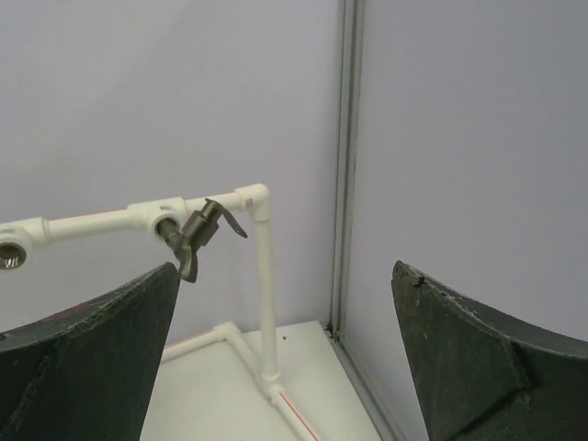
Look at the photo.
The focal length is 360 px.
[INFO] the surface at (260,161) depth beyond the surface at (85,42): 5.6 inches.
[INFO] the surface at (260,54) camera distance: 24.9 inches.
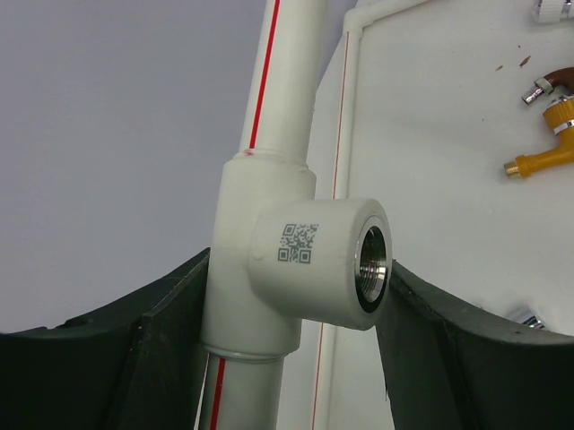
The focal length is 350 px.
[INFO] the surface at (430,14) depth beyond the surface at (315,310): 16.9 inches.
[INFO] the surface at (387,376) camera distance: 4.7 inches.
